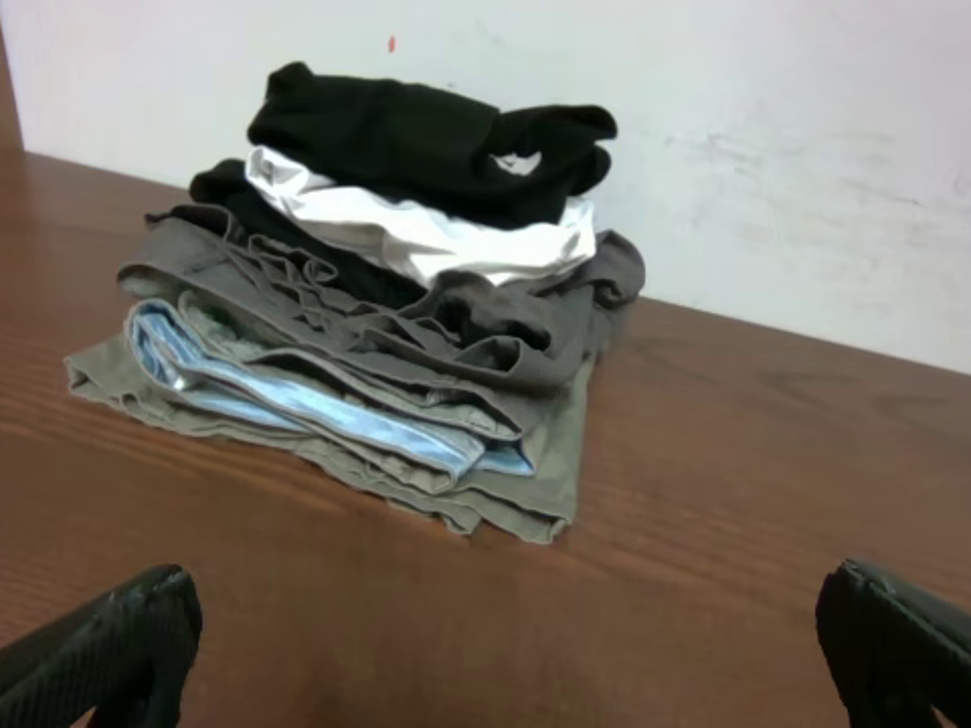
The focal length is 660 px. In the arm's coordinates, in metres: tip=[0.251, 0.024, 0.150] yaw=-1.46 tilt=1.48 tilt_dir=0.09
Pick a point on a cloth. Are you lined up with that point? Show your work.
Cloth: at (415, 241)
Where the gripper would land if lowered straight down: below the picture
Error right in the picture: about -0.041 m
Error up in the picture: about 0.283 m
Picture right, in the arm's axes = (cos(yaw), sin(yaw)) = (cos(-1.46), sin(-1.46)) = (0.111, -0.994)
Picture up, in the arm's axes = (-sin(yaw), cos(yaw)) = (0.994, 0.111)
Move = error right * picture right + error up * picture up = -0.041 * (0.111, -0.994) + 0.283 * (0.994, 0.111) = (0.277, 0.072) m
New position = tip + move = (0.251, 0.024) + (0.277, 0.072) = (0.528, 0.096) m
Distance to move = sqrt(0.277^2 + 0.072^2) = 0.286 m
Lined up (within 0.02 m)? 0.286 >= 0.02, so no
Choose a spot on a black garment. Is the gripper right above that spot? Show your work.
Black garment: at (397, 138)
Where the gripper would land if lowered straight down: below the picture
Error right in the picture: about -0.064 m
Error up in the picture: about 0.338 m
Picture right, in the arm's axes = (cos(yaw), sin(yaw)) = (cos(-1.46), sin(-1.46)) = (0.111, -0.994)
Picture up, in the arm's axes = (-sin(yaw), cos(yaw)) = (0.994, 0.111)
Move = error right * picture right + error up * picture up = -0.064 * (0.111, -0.994) + 0.338 * (0.994, 0.111) = (0.329, 0.101) m
New position = tip + move = (0.251, 0.024) + (0.329, 0.101) = (0.580, 0.125) m
Distance to move = sqrt(0.329^2 + 0.101^2) = 0.344 m
Lined up (within 0.02 m)? 0.344 >= 0.02, so no
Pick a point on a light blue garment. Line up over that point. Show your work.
Light blue garment: at (249, 395)
Where the gripper would land if lowered straight down: below the picture
Error right in the picture: about -0.106 m
Error up in the picture: about 0.209 m
Picture right, in the arm's axes = (cos(yaw), sin(yaw)) = (cos(-1.46), sin(-1.46)) = (0.111, -0.994)
Picture up, in the arm's axes = (-sin(yaw), cos(yaw)) = (0.994, 0.111)
Move = error right * picture right + error up * picture up = -0.106 * (0.111, -0.994) + 0.209 * (0.994, 0.111) = (0.196, 0.129) m
New position = tip + move = (0.251, 0.024) + (0.196, 0.129) = (0.447, 0.153) m
Distance to move = sqrt(0.196^2 + 0.129^2) = 0.235 m
Lined up before moving (within 0.02 m)? 0.235 >= 0.02, so no
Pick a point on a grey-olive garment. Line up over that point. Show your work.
Grey-olive garment: at (488, 344)
Where the gripper would land if lowered straight down: below the picture
Error right in the picture: about 0.006 m
Error up in the picture: about 0.219 m
Picture right, in the arm's axes = (cos(yaw), sin(yaw)) = (cos(-1.46), sin(-1.46)) = (0.111, -0.994)
Picture up, in the arm's axes = (-sin(yaw), cos(yaw)) = (0.994, 0.111)
Move = error right * picture right + error up * picture up = 0.006 * (0.111, -0.994) + 0.219 * (0.994, 0.111) = (0.218, 0.018) m
New position = tip + move = (0.251, 0.024) + (0.218, 0.018) = (0.469, 0.042) m
Distance to move = sqrt(0.218^2 + 0.018^2) = 0.219 m
Lined up before moving (within 0.02 m)? 0.219 >= 0.02, so no
